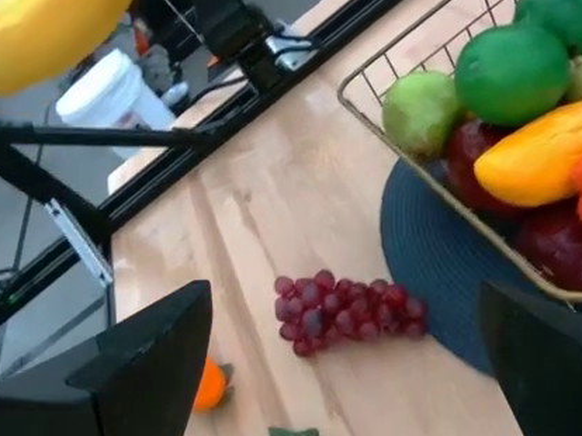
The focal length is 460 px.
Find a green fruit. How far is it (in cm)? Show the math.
Location: (513, 73)
Edge pixels: (454, 75), (570, 75)
Size in pixels = 570 - 454 = 116 px
Real size ~ 7.3 cm
Distance from the camera = focal length * real size / size in pixels = 460 * 7.3 / 116 = 28.9 cm
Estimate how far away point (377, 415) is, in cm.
35.0
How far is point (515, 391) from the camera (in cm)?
8.8
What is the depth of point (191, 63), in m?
3.278
